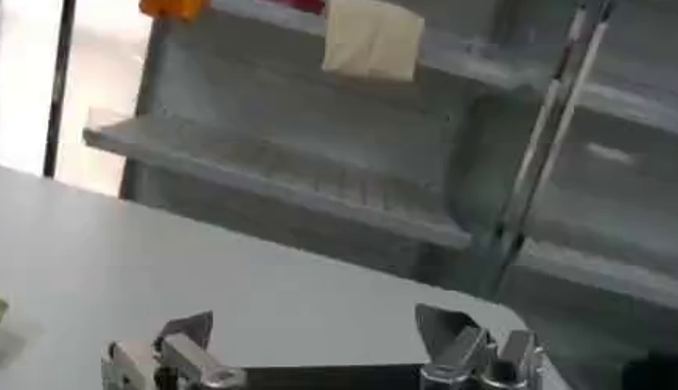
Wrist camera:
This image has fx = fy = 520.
**From this vantage point, how far off is the spot at pixel (39, 59)? Use feet.**
Judging by eye, the spot at pixel (39, 59) is 5.6 ft from the camera.

**How far away does the spot at pixel (262, 229) sit from the point where this was shot? Use feet.**
The distance between the lens and the spot at pixel (262, 229) is 5.0 ft.

**Tell which is farther away: the spot at pixel (2, 375) or the spot at pixel (619, 236).**
From the camera's viewpoint, the farther of the spot at pixel (2, 375) and the spot at pixel (619, 236) is the spot at pixel (619, 236).

**how far away is the spot at pixel (443, 66) from the camera in this shot
Use feet.**
The spot at pixel (443, 66) appears at a camera distance of 3.6 ft.

**How distant is the spot at pixel (262, 229) from the spot at pixel (39, 59)? Use feet.**
Between the spot at pixel (39, 59) and the spot at pixel (262, 229), the distance is 3.3 ft.

**Distance of the spot at pixel (168, 123) from the lens? Use feet.**
Measured from the camera, the spot at pixel (168, 123) is 4.5 ft away.

**What's the z-distance of the spot at pixel (629, 143) from the camera? Use feet.**
The distance from the camera to the spot at pixel (629, 143) is 4.7 ft.

